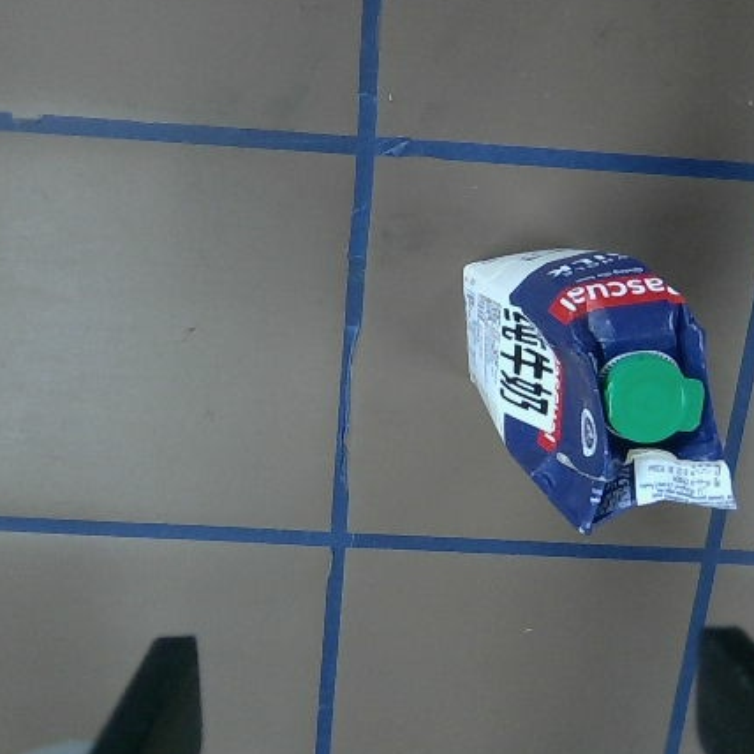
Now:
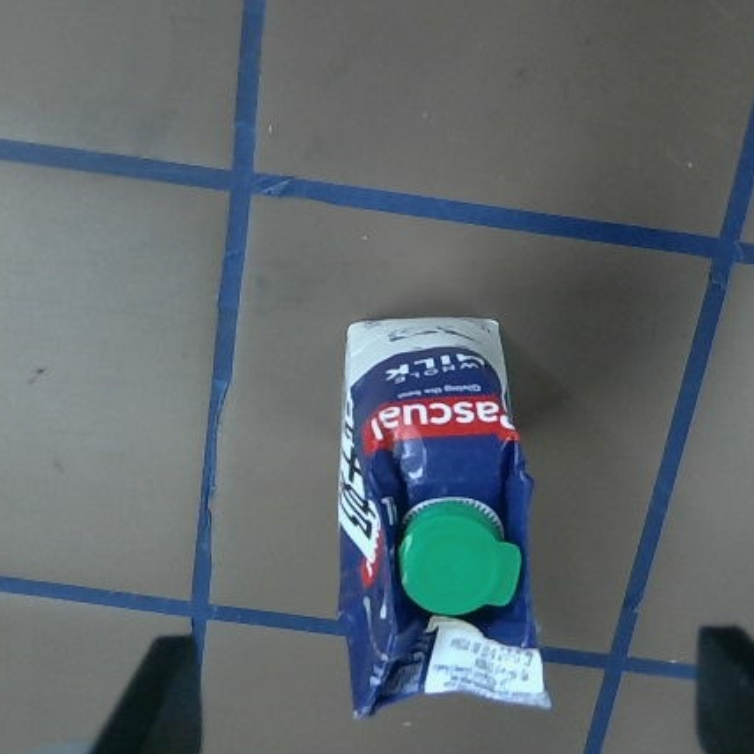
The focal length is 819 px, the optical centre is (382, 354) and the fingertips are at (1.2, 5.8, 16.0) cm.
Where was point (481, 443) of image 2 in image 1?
[656, 307]
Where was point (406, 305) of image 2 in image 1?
[514, 244]
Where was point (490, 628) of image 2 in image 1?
[682, 451]
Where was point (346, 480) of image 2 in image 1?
[510, 375]
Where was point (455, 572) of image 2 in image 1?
[652, 406]
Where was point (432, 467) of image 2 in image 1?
[620, 329]
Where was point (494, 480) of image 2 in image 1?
[670, 334]
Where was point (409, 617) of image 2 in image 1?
[613, 450]
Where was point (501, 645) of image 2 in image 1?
[692, 463]
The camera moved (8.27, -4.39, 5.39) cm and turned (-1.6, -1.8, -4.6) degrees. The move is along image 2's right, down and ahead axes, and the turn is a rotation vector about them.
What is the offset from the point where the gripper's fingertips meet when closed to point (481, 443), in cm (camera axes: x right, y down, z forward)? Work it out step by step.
Same point in image 1: (656, 307)
Lens distortion: small
Without the rotation = (656, 307) rotated by (1.6, 1.8, 4.6) degrees = (689, 307)
Parallax in x = 689 - 481 = 208 px
Pixels from centre = 689 - 382 = 307 px
Depth = (focal length * move right - pixels from centre * move ahead) / parallax = (819 * 8.27 - 307 * 5.39) / 208 = (6773.13 - 1654.73) / 208 = 5118.4 / 208 = 24.6 cm
Right of the camera = (x - centre x) * depth / focal length = (481 - 382) * 24.6 / 819 = 3.0 cm
Down from the camera = (y - centre y) * depth / focal length = (443 - 354) * 24.6 / 819 = 2.7 cm
From the fingertips = (right, down, depth) - fingertips = (3.0, 2.7, 24.6) - (1.2, 5.8, 16.0) = (1.8, -3.1, 8.6) cm
Between the fingers? no
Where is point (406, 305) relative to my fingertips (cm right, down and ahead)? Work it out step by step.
Same point in image 1: (514, 244)
Lens distortion: small
Without the rotation = (514, 244) rotated by (1.6, 1.8, 4.6) degrees = (551, 232)
Parallax in x = 551 - 406 = 145 px
Pixels from centre = 551 - 382 = 169 px
Depth = (focal length * move right - pixels from centre * move ahead) / parallax = (819 * 8.27 - 169 * 5.39) / 145 = (6773.13 - 910.91) / 145 = 5862.22 / 145 = 40.4 cm
Right of the camera = (x - centre x) * depth / focal length = (406 - 382) * 40.4 / 819 = 1.2 cm
Down from the camera = (y - centre y) * depth / focal length = (305 - 354) * 40.4 / 819 = -2.4 cm
From the fingertips = (right, down, depth) - fingertips = (1.2, -2.4, 40.4) - (1.2, 5.8, 16.0) = (0.0, -8.2, 24.4) cm
Between the fingers? no
